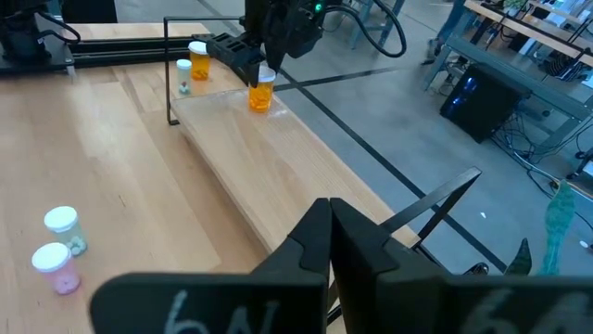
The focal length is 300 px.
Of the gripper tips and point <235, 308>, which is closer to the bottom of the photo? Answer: point <235, 308>
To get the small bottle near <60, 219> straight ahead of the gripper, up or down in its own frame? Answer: down
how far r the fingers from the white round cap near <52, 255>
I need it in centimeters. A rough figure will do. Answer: 29 centimeters
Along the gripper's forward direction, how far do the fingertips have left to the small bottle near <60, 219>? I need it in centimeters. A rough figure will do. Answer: 16 centimeters
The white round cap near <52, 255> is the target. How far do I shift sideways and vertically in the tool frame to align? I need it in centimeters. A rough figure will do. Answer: left 23 centimeters / down 12 centimeters
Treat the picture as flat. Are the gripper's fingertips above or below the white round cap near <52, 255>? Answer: above
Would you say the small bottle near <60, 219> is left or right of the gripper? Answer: left
